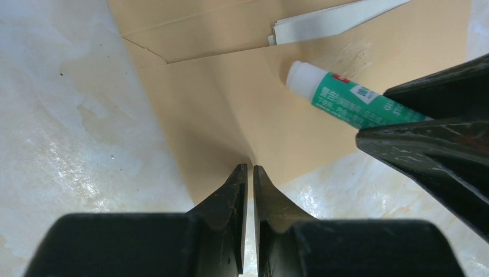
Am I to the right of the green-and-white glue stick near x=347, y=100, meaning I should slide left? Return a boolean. False
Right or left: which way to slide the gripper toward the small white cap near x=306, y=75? right
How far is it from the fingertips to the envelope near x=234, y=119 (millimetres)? 32
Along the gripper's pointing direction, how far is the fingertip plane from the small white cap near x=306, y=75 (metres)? 0.025
